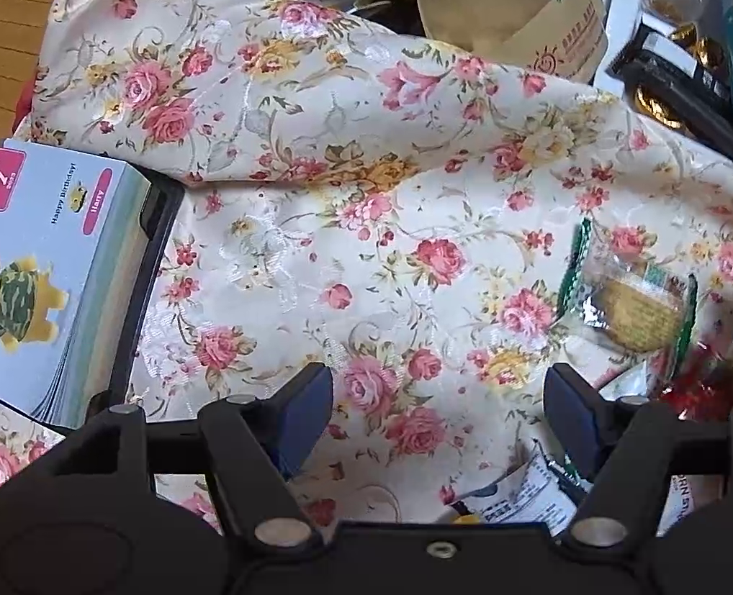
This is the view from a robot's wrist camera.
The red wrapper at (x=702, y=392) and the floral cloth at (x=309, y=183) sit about 242 millimeters from each other.
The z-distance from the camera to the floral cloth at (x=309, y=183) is 276 millimeters.
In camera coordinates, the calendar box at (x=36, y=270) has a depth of 233 millimeters.
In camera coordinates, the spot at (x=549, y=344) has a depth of 272 millimeters.
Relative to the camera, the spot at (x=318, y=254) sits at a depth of 278 millimeters.
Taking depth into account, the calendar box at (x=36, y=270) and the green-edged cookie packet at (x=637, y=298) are 308 millimeters apart.
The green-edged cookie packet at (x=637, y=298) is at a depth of 254 millimeters.
